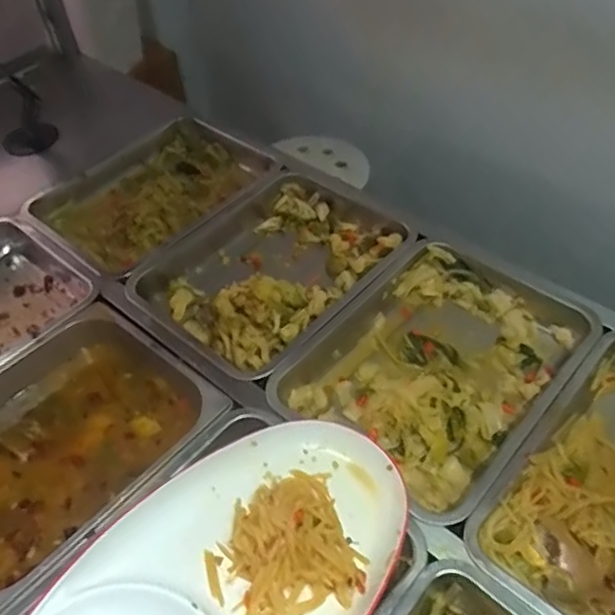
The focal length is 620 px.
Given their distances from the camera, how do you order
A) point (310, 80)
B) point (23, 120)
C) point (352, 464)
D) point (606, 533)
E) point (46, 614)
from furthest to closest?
1. point (310, 80)
2. point (23, 120)
3. point (606, 533)
4. point (352, 464)
5. point (46, 614)

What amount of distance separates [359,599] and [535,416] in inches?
12.23

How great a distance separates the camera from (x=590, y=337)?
0.726 m

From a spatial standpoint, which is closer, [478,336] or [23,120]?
[478,336]

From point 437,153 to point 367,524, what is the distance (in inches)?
71.80

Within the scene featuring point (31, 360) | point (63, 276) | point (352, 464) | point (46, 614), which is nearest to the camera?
point (46, 614)

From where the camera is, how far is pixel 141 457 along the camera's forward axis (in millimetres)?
700

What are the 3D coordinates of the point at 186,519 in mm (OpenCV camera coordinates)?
(-94, 165, 486)

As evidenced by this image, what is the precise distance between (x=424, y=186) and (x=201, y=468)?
5.960 ft

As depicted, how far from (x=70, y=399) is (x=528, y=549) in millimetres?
543

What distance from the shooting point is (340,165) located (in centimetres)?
150.6

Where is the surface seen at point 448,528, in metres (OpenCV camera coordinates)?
(0.134, 0.210, 0.592)

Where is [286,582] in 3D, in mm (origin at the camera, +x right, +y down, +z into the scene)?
(-15, 199, 452)

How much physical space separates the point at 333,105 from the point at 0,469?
155.2cm

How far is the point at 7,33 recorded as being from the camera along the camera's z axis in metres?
1.236

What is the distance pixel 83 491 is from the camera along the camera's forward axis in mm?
675

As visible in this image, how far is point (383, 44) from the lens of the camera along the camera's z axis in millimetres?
1892

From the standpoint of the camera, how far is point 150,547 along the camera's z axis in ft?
1.501

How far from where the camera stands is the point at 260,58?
1.850m

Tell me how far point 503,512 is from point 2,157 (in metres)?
0.986

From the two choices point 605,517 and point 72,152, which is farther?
point 72,152

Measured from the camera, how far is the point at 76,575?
423 mm

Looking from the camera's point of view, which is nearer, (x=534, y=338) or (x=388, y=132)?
(x=534, y=338)
